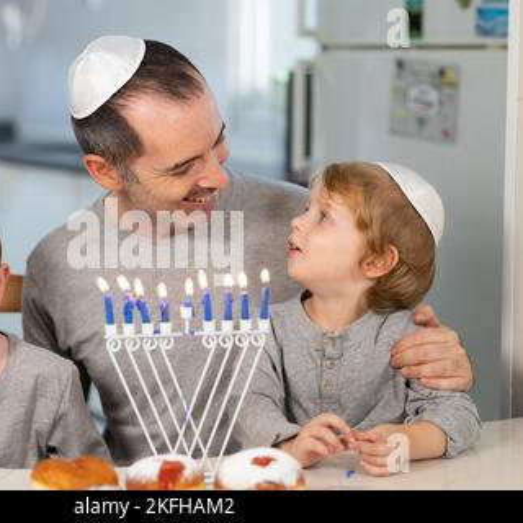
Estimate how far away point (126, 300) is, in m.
2.852
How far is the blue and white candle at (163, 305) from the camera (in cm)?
271.4
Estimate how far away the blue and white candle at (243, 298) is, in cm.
288.7
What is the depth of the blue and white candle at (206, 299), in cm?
273.4
